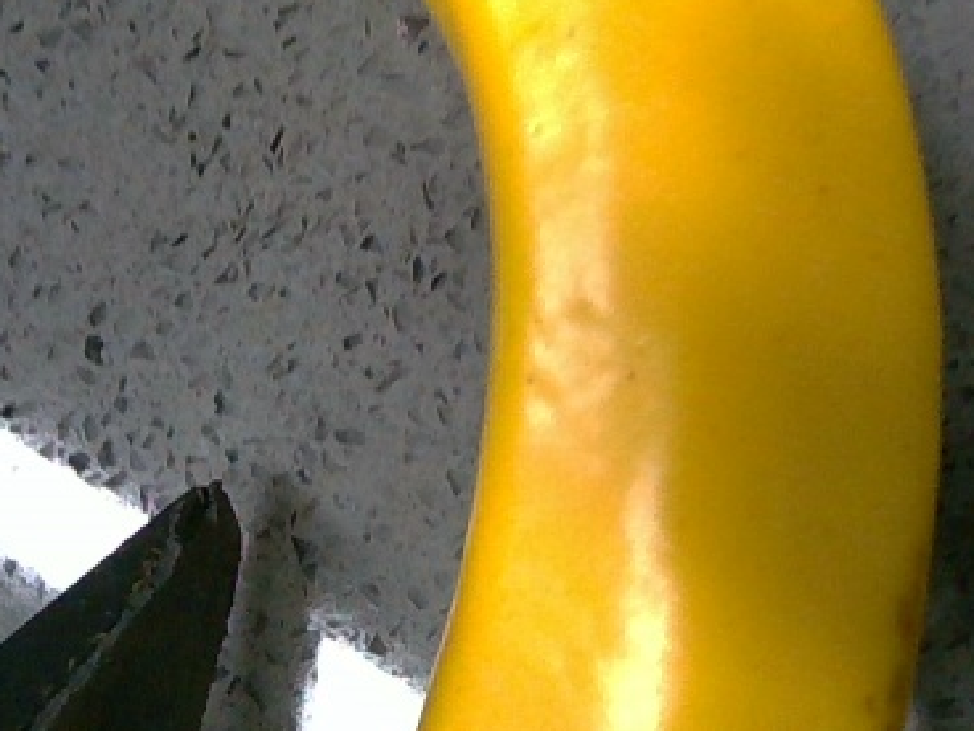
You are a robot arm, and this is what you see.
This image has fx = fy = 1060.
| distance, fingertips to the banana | 29 mm |
